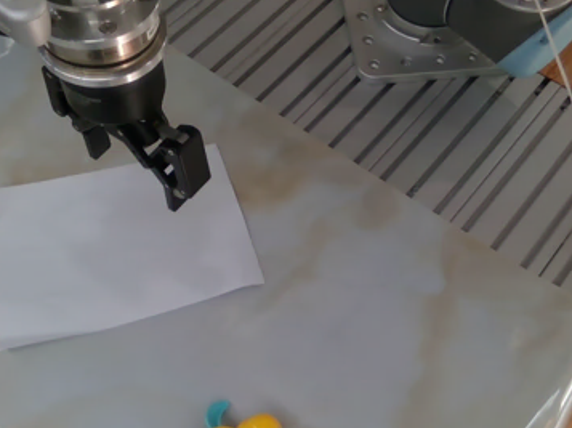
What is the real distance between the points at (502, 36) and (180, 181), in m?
0.498
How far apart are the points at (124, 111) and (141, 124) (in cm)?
2.4
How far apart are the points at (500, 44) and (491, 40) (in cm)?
1.4
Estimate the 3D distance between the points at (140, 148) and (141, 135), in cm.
1.4
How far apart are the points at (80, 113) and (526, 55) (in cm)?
56.1
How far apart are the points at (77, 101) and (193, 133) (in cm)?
8.5
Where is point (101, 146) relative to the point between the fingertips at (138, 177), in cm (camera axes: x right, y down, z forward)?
-3.4, -2.8, 0.7
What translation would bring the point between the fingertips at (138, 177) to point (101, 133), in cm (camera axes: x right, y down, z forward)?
-3.1, -3.7, -0.4
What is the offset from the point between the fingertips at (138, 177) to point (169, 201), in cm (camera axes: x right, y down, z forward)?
3.1, 2.3, -3.2
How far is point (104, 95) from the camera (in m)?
0.507
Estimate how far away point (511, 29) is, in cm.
86.0
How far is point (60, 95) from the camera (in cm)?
59.9
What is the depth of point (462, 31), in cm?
92.7
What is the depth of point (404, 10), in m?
0.988
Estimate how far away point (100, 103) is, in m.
0.513
